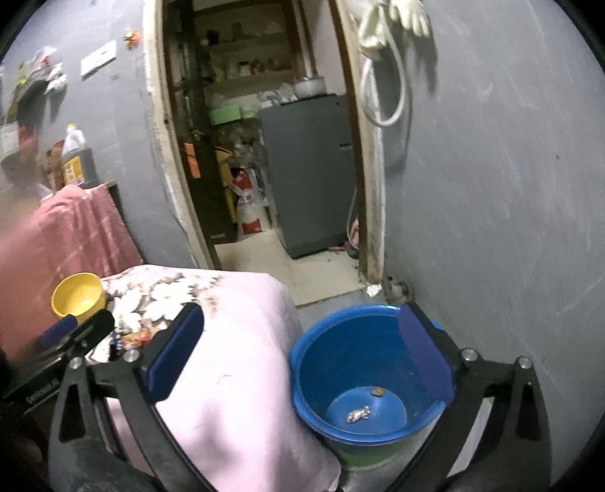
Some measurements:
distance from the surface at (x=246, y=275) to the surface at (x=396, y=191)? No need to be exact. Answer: Somewhere around 68 centimeters.
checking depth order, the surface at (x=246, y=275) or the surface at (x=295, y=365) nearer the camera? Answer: The nearer one is the surface at (x=295, y=365).
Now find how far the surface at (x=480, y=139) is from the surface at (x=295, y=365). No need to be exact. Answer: roughly 64 centimeters
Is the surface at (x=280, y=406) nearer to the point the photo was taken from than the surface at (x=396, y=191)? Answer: yes
